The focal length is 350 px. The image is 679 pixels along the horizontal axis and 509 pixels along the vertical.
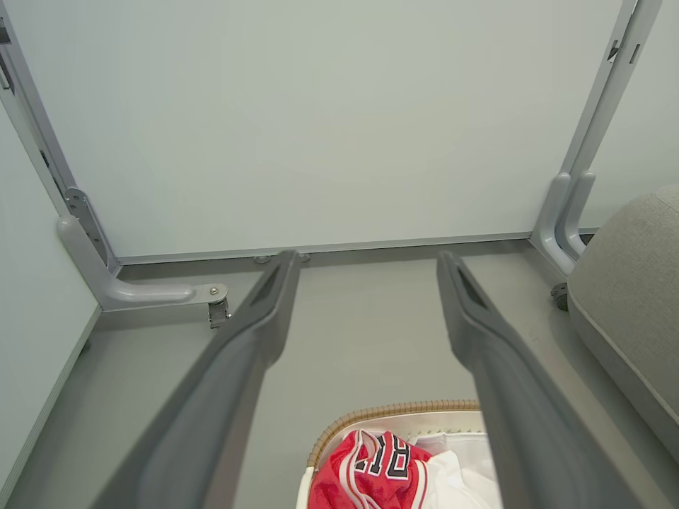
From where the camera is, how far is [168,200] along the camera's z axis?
2.135ft

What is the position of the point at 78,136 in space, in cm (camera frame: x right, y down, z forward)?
(-42.5, -19.3, 56.0)

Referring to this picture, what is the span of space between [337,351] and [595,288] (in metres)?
0.453

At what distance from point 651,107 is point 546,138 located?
0.241 m

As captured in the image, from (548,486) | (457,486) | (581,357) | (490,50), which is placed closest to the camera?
(548,486)

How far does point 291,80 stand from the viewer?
1.802 feet

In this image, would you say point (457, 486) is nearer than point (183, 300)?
Yes

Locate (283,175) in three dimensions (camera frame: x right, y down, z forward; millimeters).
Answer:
(-103, -149, 649)

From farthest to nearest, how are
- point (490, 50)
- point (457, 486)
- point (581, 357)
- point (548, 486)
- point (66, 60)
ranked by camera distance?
point (581, 357) → point (490, 50) → point (66, 60) → point (457, 486) → point (548, 486)

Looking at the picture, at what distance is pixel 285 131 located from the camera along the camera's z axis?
599 millimetres

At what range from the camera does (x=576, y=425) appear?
5.7 cm

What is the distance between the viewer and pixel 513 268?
823 millimetres

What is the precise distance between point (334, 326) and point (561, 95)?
62.6 centimetres

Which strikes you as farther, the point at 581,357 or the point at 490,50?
the point at 581,357

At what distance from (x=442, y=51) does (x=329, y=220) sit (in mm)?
372

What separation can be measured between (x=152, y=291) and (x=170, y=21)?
1.429 ft

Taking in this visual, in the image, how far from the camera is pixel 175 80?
0.529 metres

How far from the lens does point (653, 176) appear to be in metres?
0.762

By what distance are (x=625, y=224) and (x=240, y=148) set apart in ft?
2.092

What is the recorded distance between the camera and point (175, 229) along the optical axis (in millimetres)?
691

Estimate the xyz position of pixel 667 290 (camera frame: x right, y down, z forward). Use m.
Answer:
(0.433, 0.049, 0.419)

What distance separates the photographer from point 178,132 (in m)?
0.578

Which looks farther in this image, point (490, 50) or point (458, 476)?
point (490, 50)
